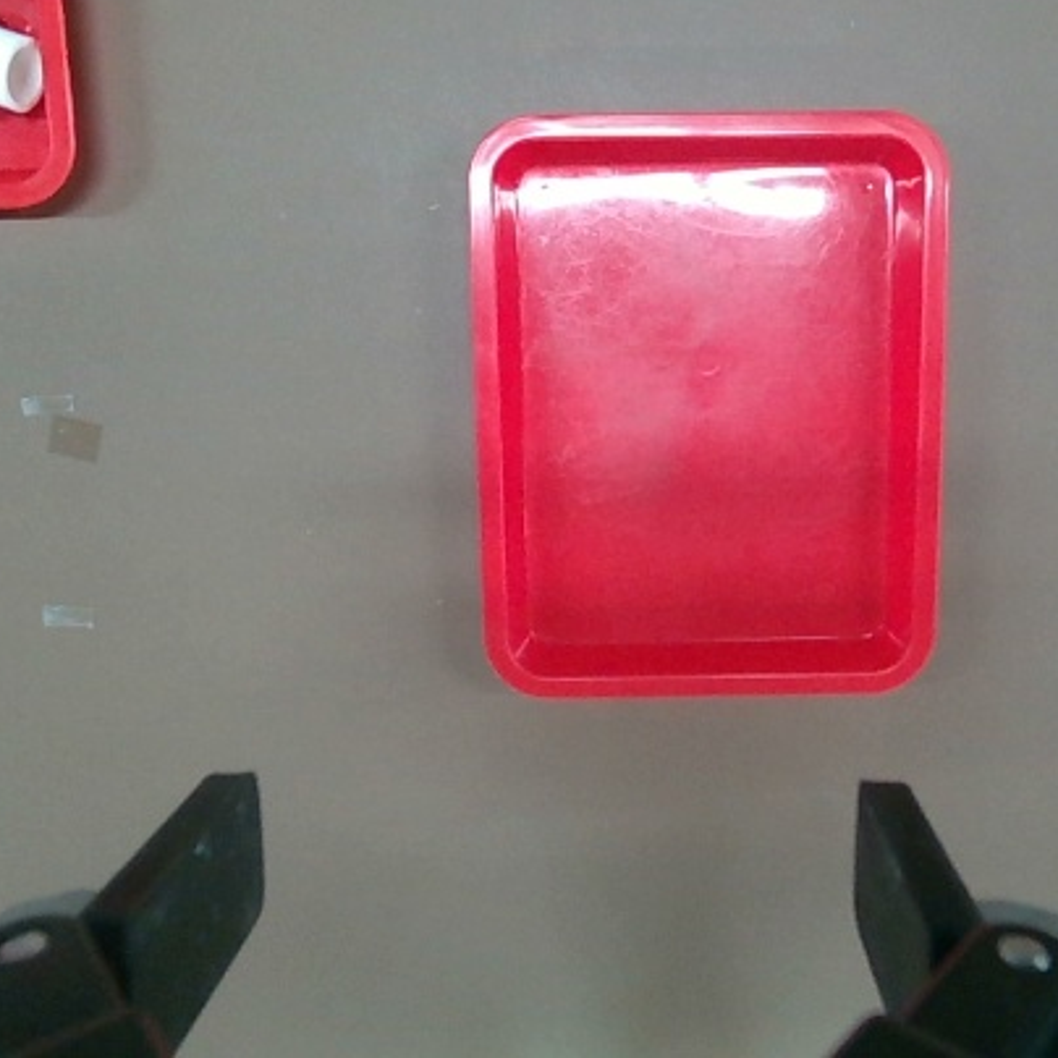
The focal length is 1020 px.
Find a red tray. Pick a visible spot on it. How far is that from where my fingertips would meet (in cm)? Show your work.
Where the fingertips would meet: pixel (568, 802), depth ≈ 16.4 cm
Red tray: pixel (708, 291), depth ≈ 59.2 cm
Forward = object depth − fingertip depth = 59.2 − 16.4 = 42.8 cm
Right of the fingertips ≈ 5.3 cm
Down from the fingertips ≈ -14.2 cm
Straight-line distance = √(forward² + right² + down²) = √(42.8² + 5.3² + (-14.2)²) = 45.4 cm
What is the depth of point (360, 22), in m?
0.572
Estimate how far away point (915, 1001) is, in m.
0.102
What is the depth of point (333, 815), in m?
0.641
